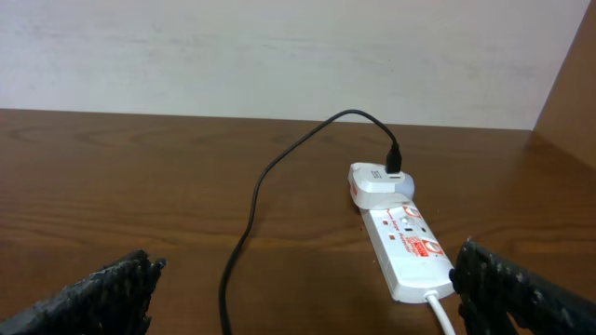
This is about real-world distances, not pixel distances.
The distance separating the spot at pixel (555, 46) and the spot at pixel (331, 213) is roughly 0.554 metres.
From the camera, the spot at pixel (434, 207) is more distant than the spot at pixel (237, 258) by 0.093 metres.
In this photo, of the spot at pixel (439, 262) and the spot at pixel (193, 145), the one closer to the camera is the spot at pixel (439, 262).
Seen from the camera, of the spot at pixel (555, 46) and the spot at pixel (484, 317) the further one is the spot at pixel (555, 46).
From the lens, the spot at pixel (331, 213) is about 0.375 metres away.
